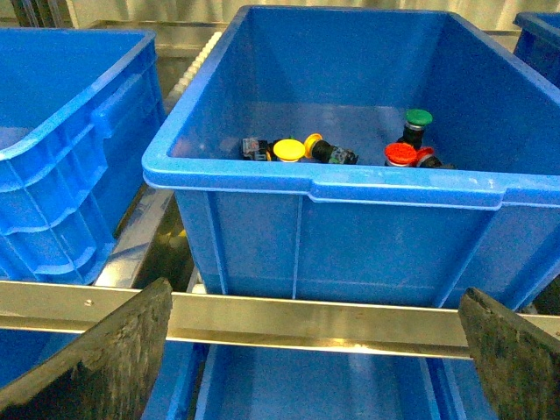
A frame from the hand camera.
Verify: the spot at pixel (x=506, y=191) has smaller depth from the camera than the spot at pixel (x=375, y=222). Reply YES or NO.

YES

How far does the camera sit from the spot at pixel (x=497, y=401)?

About 3.3 inches

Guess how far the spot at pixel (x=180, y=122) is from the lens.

About 10.8 inches

